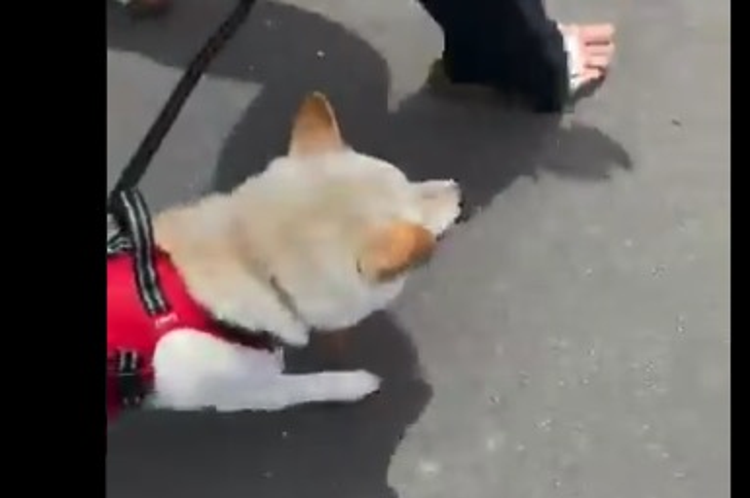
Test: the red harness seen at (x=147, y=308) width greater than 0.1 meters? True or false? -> True.
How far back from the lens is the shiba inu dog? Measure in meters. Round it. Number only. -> 1.9
